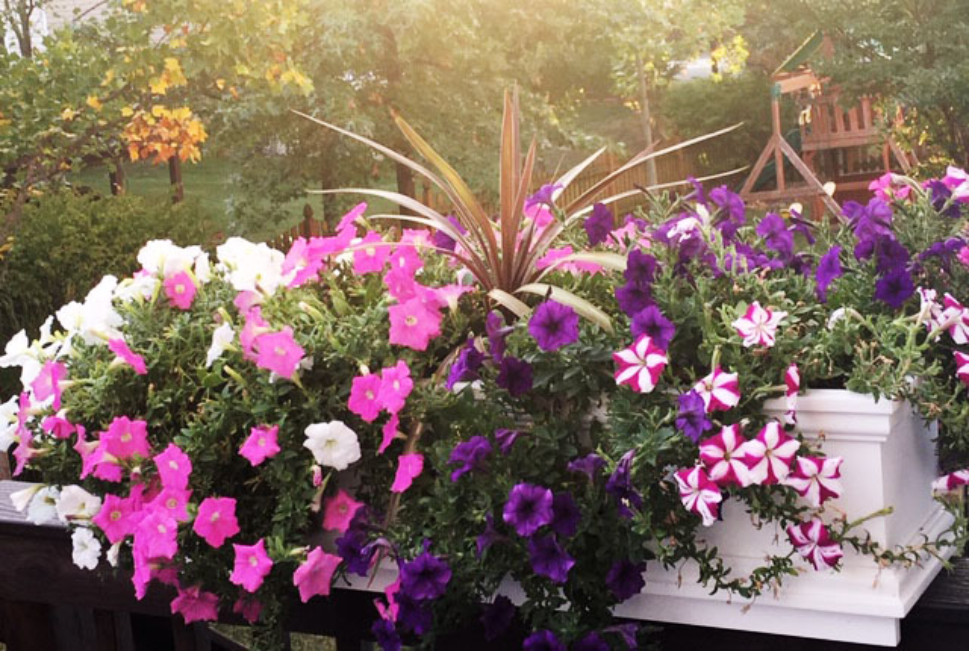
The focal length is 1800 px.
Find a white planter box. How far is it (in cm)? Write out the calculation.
Pixel: (813, 594)
Opposite edges: (350, 585), (936, 471)
Apparent size = √((936 − 350)² + (585 − 471)²) = 597 px
Actual size ≈ 61.7 cm
Distance = focal length × actual size / apparent size = 1800 × 61.7 / 597 = 186.0 cm
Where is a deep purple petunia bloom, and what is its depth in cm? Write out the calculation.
Pixel: (624, 486)
Opposite edges: (624, 517), (626, 453)
Apparent size = √((626 − 624)² + (517 − 453)²) = 64 px
Actual size ≈ 6.4 cm
Distance = focal length × actual size / apparent size = 1800 × 6.4 / 64 = 180.0 cm
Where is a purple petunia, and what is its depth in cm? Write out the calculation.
Pixel: (828, 271)
Opposite edges: (819, 300), (836, 247)
Apparent size = √((836 − 819)² + (300 − 247)²) = 56 px
Actual size ≈ 5.9 cm
Distance = focal length × actual size / apparent size = 1800 × 5.9 / 56 = 189.6 cm
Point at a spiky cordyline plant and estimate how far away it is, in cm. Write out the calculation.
Pixel: (509, 230)
Opposite edges: (312, 191), (733, 173)
Apparent size = √((733 − 312)² + (191 − 173)²) = 421 px
Actual size ≈ 49.9 cm
Distance = focal length × actual size / apparent size = 1800 × 49.9 / 421 = 213.3 cm
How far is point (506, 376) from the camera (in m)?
1.902
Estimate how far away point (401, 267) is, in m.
2.094
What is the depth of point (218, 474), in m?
2.061
